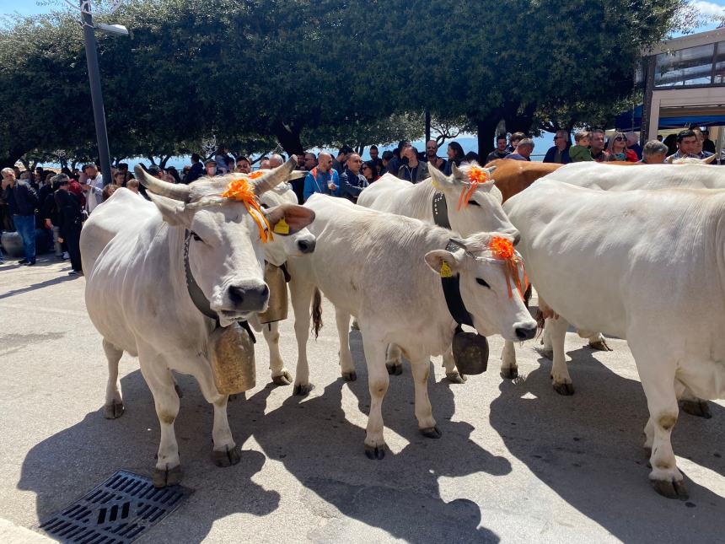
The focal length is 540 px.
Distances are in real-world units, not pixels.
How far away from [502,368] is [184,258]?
3.20 m

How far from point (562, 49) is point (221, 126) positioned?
37.5ft

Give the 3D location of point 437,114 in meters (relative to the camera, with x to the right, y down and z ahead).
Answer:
(2.40, -5.07, 17.52)

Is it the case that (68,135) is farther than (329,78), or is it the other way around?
(68,135)

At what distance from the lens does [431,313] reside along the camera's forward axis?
12.5 feet

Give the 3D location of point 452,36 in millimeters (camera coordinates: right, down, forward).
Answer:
(2538, -6650, 15398)

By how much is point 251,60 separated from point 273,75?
33.4 inches

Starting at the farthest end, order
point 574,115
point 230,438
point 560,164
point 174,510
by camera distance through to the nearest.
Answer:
point 574,115 > point 560,164 > point 230,438 > point 174,510

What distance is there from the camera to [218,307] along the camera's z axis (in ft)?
9.02

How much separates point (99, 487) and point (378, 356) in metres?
2.04

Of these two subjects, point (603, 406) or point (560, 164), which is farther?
point (560, 164)

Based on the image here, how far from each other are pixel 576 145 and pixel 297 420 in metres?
7.09

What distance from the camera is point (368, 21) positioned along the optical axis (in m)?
16.3

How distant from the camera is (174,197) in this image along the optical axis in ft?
10.7

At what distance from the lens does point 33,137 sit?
20.2 meters

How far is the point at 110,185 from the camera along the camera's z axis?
10469mm

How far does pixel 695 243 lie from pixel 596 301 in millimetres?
774

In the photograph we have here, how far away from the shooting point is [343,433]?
4219mm

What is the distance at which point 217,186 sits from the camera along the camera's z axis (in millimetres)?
3262

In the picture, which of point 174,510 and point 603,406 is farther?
point 603,406

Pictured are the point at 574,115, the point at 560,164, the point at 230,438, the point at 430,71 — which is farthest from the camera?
the point at 574,115

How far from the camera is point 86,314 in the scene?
25.7 feet

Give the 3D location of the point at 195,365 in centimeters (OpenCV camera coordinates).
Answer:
(-109, 61, 355)
